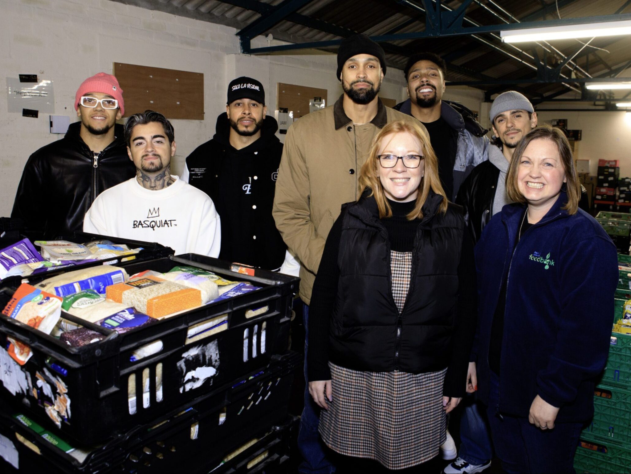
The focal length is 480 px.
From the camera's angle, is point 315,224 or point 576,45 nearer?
point 315,224

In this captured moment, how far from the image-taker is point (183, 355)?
1.25 m

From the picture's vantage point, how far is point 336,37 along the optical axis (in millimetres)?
8031

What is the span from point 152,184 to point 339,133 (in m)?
0.94

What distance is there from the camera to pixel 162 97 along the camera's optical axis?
19.0ft

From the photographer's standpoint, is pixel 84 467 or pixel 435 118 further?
pixel 435 118

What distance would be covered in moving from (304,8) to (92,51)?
10.1 feet

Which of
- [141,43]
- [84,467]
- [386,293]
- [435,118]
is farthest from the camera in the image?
[141,43]

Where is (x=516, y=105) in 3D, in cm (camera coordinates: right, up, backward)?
(109, 71, -255)

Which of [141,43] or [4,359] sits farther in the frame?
[141,43]

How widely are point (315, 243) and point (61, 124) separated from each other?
12.5 ft

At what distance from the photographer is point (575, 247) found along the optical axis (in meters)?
1.64

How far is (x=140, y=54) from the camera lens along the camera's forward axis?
5.52 metres

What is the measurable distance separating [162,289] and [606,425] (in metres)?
2.42

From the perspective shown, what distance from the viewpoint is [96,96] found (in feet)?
9.76

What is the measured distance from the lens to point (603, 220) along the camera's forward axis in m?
7.66

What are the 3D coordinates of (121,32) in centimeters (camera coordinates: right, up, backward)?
(-210, 221, -532)

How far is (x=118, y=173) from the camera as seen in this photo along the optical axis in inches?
120

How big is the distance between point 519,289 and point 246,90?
2.07 m

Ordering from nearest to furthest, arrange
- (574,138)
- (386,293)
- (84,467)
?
(84,467) → (386,293) → (574,138)

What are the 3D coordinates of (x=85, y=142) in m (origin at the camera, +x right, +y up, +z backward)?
(-1.40, 0.58, -3.01)

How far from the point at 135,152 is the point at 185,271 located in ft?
3.27

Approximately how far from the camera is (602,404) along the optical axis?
97.5 inches
